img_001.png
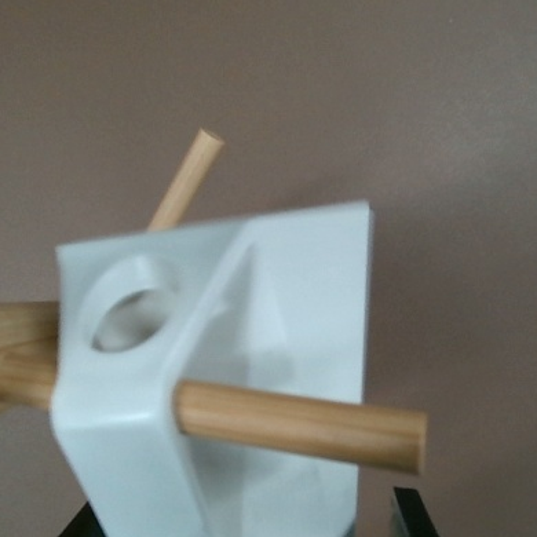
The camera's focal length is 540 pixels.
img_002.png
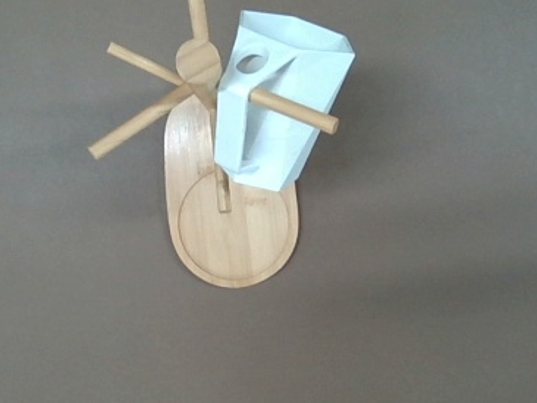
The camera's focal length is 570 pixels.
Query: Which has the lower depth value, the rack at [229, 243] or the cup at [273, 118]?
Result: the cup
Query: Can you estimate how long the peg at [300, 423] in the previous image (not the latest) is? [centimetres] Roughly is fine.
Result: 4 centimeters
